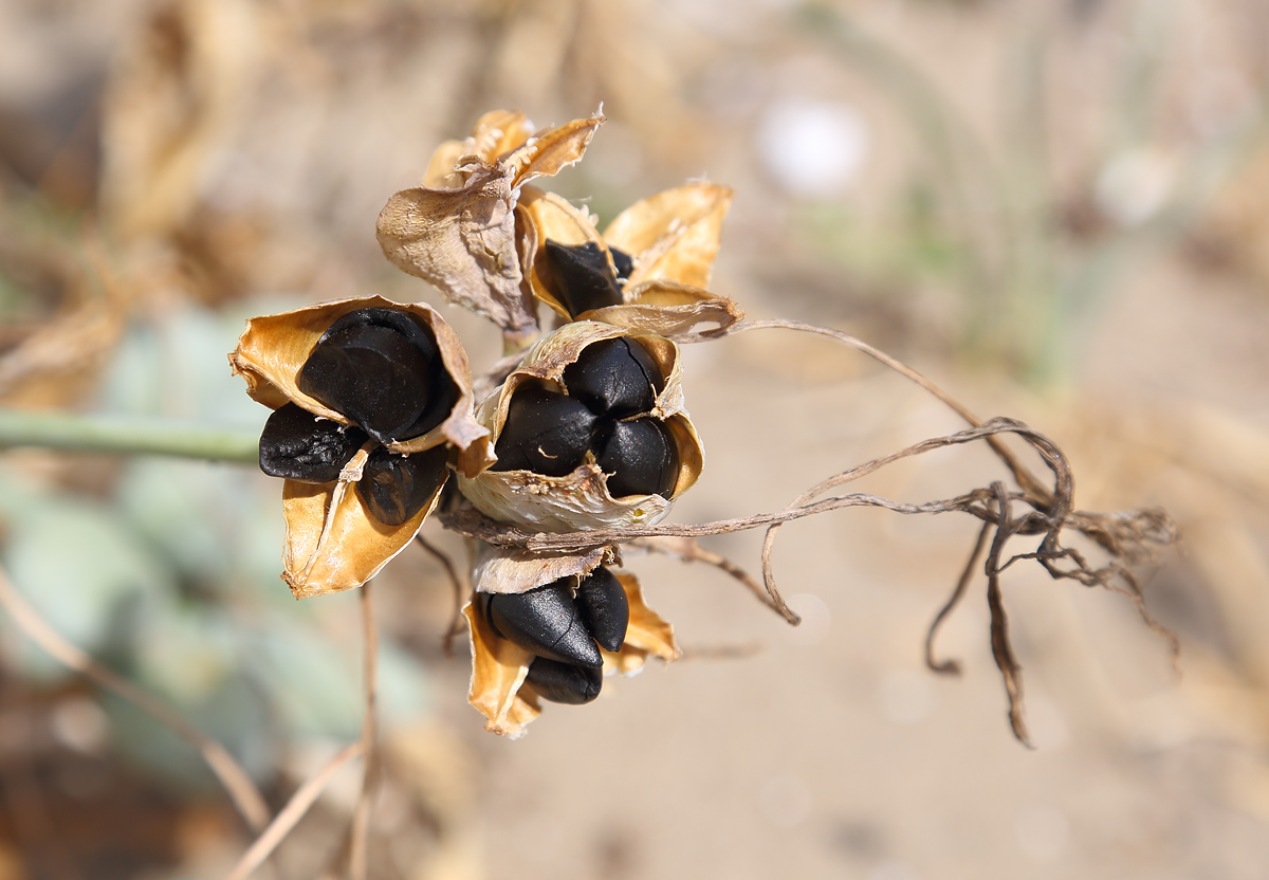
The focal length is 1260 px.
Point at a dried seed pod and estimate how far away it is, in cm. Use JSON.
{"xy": [336, 506], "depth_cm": 11.6}
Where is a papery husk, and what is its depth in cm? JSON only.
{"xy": [296, 342], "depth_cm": 11.7}
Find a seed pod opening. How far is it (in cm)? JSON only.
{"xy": [589, 476], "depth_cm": 11.3}
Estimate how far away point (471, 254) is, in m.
0.13
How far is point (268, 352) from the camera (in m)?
0.12
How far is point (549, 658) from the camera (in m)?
0.12
